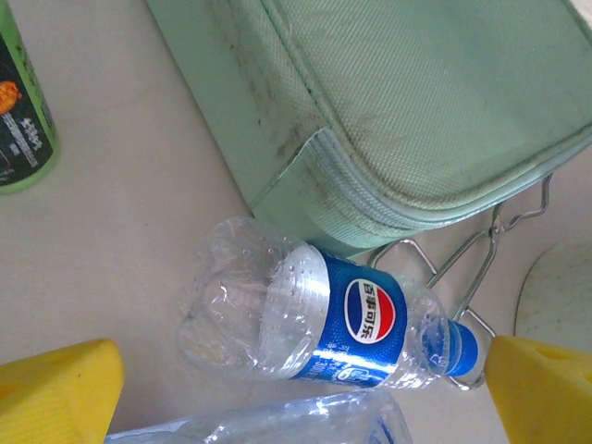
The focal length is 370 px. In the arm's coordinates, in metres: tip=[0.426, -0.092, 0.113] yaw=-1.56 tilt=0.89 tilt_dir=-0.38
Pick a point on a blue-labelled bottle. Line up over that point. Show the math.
Blue-labelled bottle: pixel (284, 310)
Spot straight below the gripper: (253, 357)
Gap right in the image ~ 0.009 m
Gap up in the image ~ 0.016 m
Image right, in the arm's axes = (cos(yaw), sin(yaw)) = (cos(-1.56), sin(-1.56)) = (0.011, -1.000)
Image up, in the arm's axes = (-sin(yaw), cos(yaw)) = (1.000, 0.011)
Move = gap right * image right + gap up * image up = 0.009 * (0.011, -1.000) + 0.016 * (1.000, 0.011) = (0.016, -0.009) m
New position = tip + move = (0.426, -0.092) + (0.016, -0.009) = (0.442, -0.101) m
Length of the move = sqrt(0.016**2 + (-0.009)**2) = 0.018 m
Lined up already (within 0.02 m)? 0.018 < 0.02, so yes
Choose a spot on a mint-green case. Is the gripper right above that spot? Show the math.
Mint-green case: pixel (373, 122)
Spot straight below the gripper: (253, 357)
Gap right in the image ~ 0.030 m
Gap up in the image ~ 0.080 m
Image right, in the arm's axes = (cos(yaw), sin(yaw)) = (cos(-1.56), sin(-1.56)) = (0.011, -1.000)
Image up, in the arm's axes = (-sin(yaw), cos(yaw)) = (1.000, 0.011)
Move = gap right * image right + gap up * image up = 0.030 * (0.011, -1.000) + 0.080 * (1.000, 0.011) = (0.080, -0.029) m
New position = tip + move = (0.426, -0.092) + (0.080, -0.029) = (0.506, -0.121) m
Length of the move = sqrt(0.080**2 + (-0.029)**2) = 0.085 m
Lined up (within 0.02 m)? 0.085 >= 0.02, so no
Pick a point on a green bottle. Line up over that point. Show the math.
Green bottle: pixel (28, 129)
Spot straight below the gripper: (253, 357)
Gap right in the image ~ -0.085 m
Gap up in the image ~ 0.078 m
Image right, in the arm's axes = (cos(yaw), sin(yaw)) = (cos(-1.56), sin(-1.56)) = (0.011, -1.000)
Image up, in the arm's axes = (-sin(yaw), cos(yaw)) = (1.000, 0.011)
Move = gap right * image right + gap up * image up = -0.085 * (0.011, -1.000) + 0.078 * (1.000, 0.011) = (0.077, 0.086) m
New position = tip + move = (0.426, -0.092) + (0.077, 0.086) = (0.503, -0.006) m
Length of the move = sqrt(0.077**2 + 0.086**2) = 0.115 m
Lined up already (within 0.02 m)? 0.115 >= 0.02, so no
